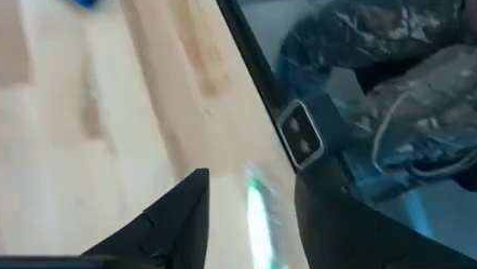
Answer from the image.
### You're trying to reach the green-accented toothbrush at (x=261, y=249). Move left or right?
right

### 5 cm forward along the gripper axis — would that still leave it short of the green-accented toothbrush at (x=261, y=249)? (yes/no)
yes

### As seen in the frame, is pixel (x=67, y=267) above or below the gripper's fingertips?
below

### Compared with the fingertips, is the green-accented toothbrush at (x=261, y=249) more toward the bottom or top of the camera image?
bottom

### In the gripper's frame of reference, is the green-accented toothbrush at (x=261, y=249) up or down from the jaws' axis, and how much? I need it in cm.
down 11.3

